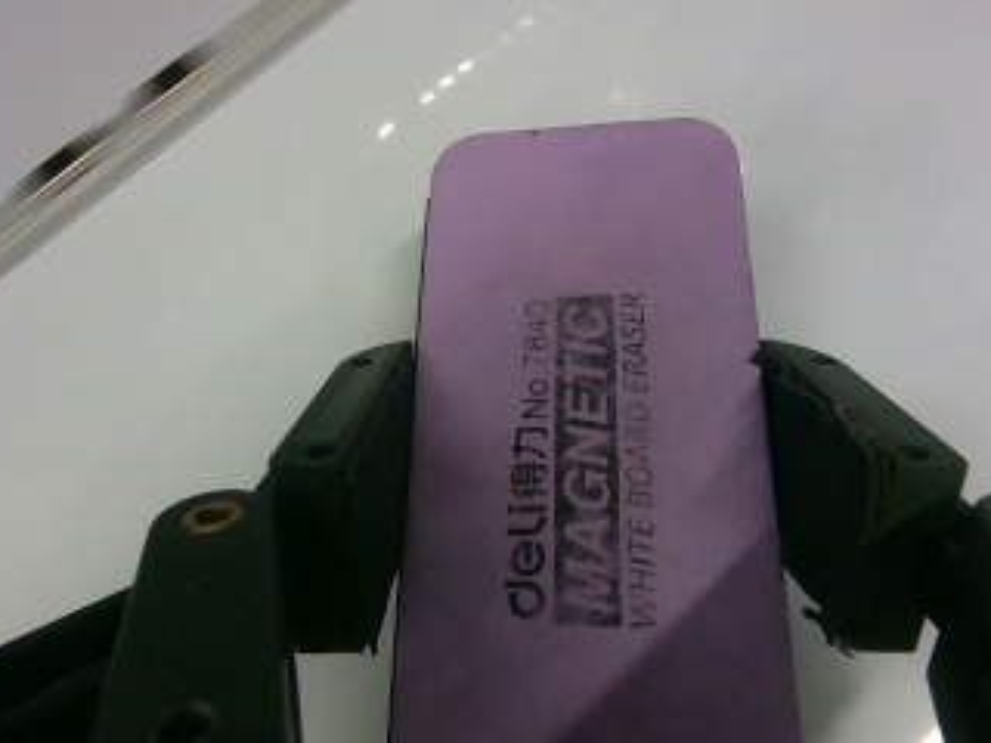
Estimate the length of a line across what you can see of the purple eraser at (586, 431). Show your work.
Physical size ≈ 4.4 cm
Opposite edges: (416, 431), (763, 431)
Apparent size = 763 − 416 = 347 px
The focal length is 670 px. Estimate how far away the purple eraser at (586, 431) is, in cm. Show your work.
Distance from the camera = focal length × physical size ÷ apparent size = 670 × 4.4 ÷ 347 = 8.5 cm
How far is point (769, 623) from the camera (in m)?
0.077
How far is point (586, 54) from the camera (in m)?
0.153
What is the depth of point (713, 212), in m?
0.095
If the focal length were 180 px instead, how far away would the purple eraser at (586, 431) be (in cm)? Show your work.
Distance from the camera = focal length × physical size ÷ apparent size = 180 × 4.4 ÷ 347 = 2.3 cm
